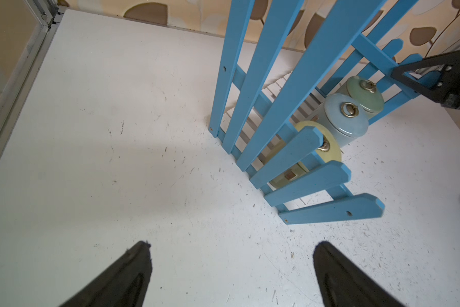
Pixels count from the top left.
- How far off is the sage green canister @ 358,87 from the hand's fingertips, in centimetres? Leave out the unit.
= 34.0
